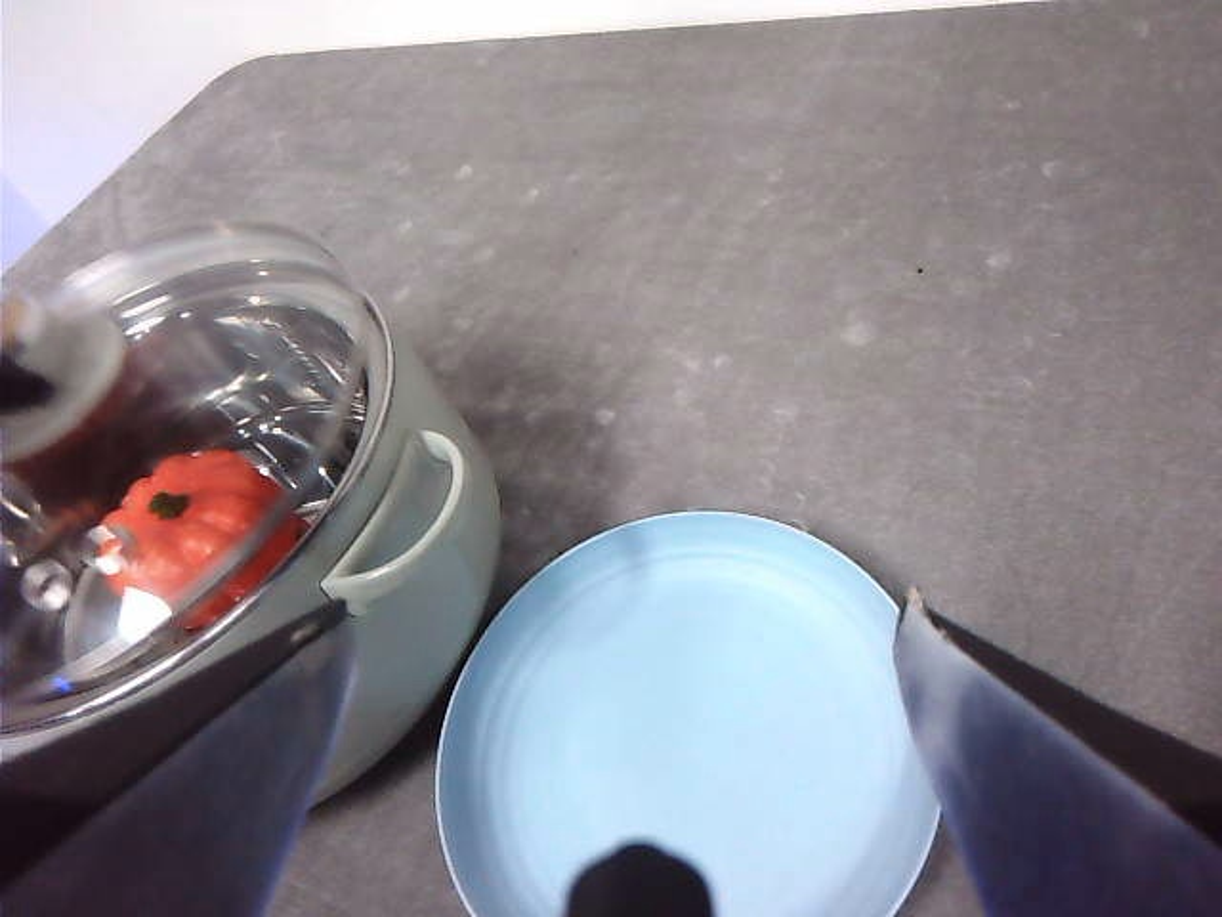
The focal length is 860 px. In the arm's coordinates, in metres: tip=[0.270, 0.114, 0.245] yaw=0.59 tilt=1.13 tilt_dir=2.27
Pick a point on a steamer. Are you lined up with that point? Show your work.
Steamer: at (411, 574)
Going straight down, the gripper lands: below the image
Gap right in the image ≈ -0.100 m
Gap up in the image ≈ 0.100 m
Image right, in the arm's axes = (cos(yaw), sin(yaw)) = (cos(0.59), sin(0.59)) = (0.831, 0.556)
Image up, in the arm's axes = (-sin(yaw), cos(yaw)) = (-0.556, 0.831)
Move = gap right × image right + gap up × image up = -0.100 × (0.831, 0.556) + 0.100 × (-0.556, 0.831) = (-0.139, 0.027) m
New position = tip + move = (0.270, 0.114) + (-0.139, 0.027) = (0.131, 0.141) m
Distance to move = √((-0.139)² + 0.027²) = 0.142 m
Lined up (within 0.02 m)? 0.142 ≥ 0.02, so no
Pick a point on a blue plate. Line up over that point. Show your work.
Blue plate: at (686, 705)
Going straight down, the gripper lands: below the image
Gap right in the image ≈ -0.023 m
Gap up in the image ≈ 0.097 m
Image right, in the arm's axes = (cos(yaw), sin(yaw)) = (cos(0.59), sin(0.59)) = (0.831, 0.556)
Image up, in the arm's axes = (-sin(yaw), cos(yaw)) = (-0.556, 0.831)
Move = gap right × image right + gap up × image up = -0.023 × (0.831, 0.556) + 0.097 × (-0.556, 0.831) = (-0.073, 0.068) m
New position = tip + move = (0.270, 0.114) + (-0.073, 0.068) = (0.197, 0.182) m
Distance to move = √((-0.073)² + 0.068²) = 0.100 m
Lined up before the move (within 0.02 m)? 0.100 ≥ 0.02, so no
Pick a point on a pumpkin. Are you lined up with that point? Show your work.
Pumpkin: at (197, 518)
Going straight down, the gripper lands: below the image
Gap right in the image ≈ -0.211 m
Gap up in the image ≈ 0.154 m
Image right, in the arm's axes = (cos(yaw), sin(yaw)) = (cos(0.59), sin(0.59)) = (0.831, 0.556)
Image up, in the arm's axes = (-sin(yaw), cos(yaw)) = (-0.556, 0.831)
Move = gap right × image right + gap up × image up = -0.211 × (0.831, 0.556) + 0.154 × (-0.556, 0.831) = (-0.261, 0.011) m
New position = tip + move = (0.270, 0.114) + (-0.261, 0.011) = (0.009, 0.125) m
Distance to move = √((-0.261)² + 0.011²) = 0.261 m
Lined up (within 0.02 m)? 0.261 ≥ 0.02, so no
